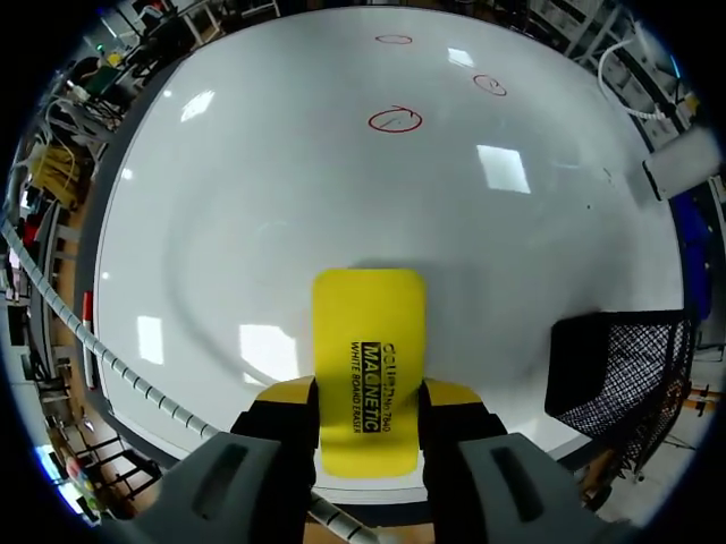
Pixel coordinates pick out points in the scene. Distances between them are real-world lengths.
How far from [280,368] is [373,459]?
7.4 centimetres

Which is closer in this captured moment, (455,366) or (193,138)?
(455,366)

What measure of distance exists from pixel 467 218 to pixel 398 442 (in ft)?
0.424

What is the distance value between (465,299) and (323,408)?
95 mm

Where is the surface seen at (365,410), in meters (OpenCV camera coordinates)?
(-0.001, 0.056, 0.090)

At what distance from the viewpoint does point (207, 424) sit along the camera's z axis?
0.122 metres

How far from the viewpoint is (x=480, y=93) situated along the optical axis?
0.150m

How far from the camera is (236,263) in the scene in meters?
0.135

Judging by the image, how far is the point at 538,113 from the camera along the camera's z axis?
0.148 meters

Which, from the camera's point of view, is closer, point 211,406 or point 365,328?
point 365,328

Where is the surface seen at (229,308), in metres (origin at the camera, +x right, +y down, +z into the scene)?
(-0.088, 0.020, 0.132)

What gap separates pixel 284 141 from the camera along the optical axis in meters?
0.146

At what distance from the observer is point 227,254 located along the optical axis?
136 millimetres

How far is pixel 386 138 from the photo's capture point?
14.3 centimetres

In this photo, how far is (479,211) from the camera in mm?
136

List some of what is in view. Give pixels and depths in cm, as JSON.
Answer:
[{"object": "eraser", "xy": [369, 341], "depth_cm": 9.4}]

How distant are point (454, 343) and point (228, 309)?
0.454 feet

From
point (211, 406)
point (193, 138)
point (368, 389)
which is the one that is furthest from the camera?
point (193, 138)
